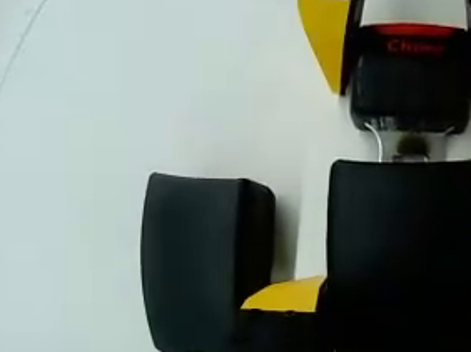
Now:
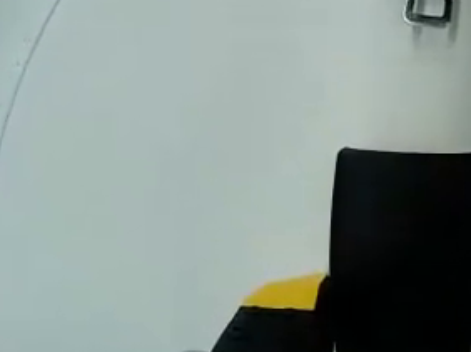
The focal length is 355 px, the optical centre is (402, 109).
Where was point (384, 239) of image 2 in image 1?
moved
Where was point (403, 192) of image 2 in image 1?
[180, 213]
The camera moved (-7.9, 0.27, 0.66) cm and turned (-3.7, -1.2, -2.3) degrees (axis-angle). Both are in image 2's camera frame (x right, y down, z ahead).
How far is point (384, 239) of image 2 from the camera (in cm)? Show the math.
In image 1: it moved, so can't triangulate
Depth ~ 9.7 cm
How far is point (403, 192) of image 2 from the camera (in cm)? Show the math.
In image 1: (180, 213)
Lens distortion: too large to triangulate
Depth ~ 10.2 cm
